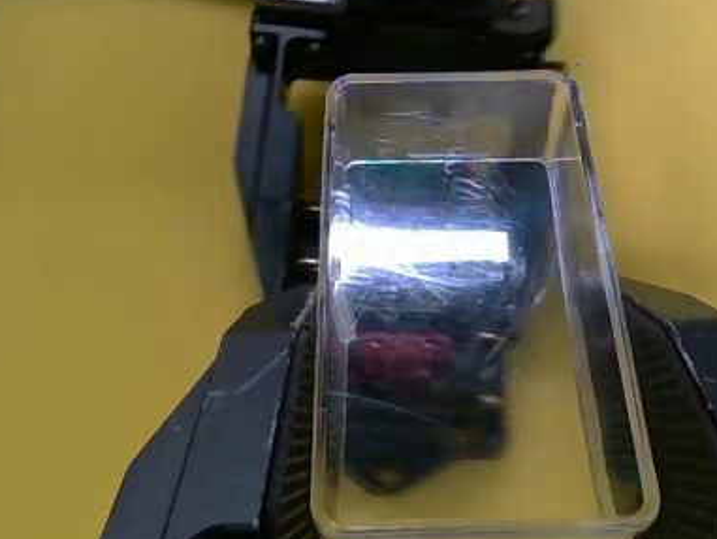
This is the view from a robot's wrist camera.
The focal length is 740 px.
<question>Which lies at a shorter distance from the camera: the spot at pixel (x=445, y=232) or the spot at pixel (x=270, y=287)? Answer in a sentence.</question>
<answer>The spot at pixel (x=445, y=232) sits closer.</answer>
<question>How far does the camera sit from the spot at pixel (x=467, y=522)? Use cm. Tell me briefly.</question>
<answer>Approximately 7.6 centimetres.</answer>
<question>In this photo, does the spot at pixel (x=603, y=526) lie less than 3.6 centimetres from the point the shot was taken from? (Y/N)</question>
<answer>N</answer>
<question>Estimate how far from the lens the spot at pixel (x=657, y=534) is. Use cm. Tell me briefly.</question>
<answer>Estimated at 7.8 centimetres.</answer>
